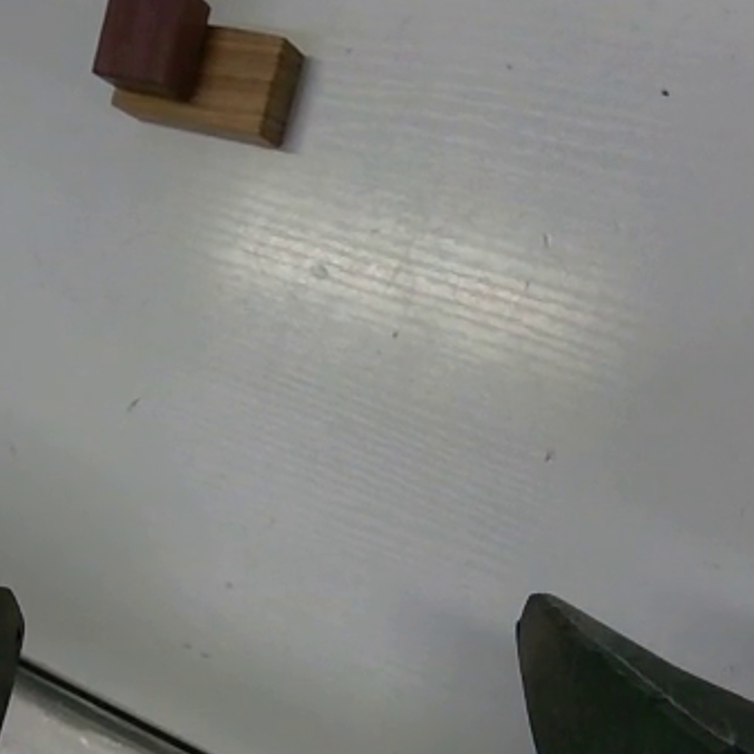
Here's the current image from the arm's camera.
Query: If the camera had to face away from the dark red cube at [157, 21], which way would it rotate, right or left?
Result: right
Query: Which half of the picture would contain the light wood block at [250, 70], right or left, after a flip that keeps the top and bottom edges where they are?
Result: right
